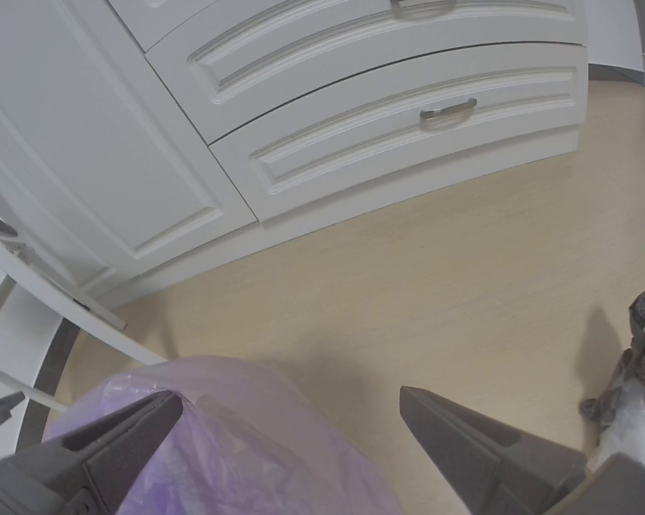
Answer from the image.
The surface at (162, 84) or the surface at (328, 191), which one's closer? surface at (162, 84)
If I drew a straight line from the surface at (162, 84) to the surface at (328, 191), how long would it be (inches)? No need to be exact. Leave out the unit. 13
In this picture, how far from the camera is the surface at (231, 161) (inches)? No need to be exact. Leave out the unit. 15
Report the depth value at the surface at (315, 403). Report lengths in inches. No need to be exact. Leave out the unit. 11
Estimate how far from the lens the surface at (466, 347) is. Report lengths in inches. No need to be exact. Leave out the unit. 11
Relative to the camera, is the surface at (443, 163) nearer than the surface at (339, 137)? no
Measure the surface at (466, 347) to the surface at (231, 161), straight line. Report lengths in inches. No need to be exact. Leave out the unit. 18
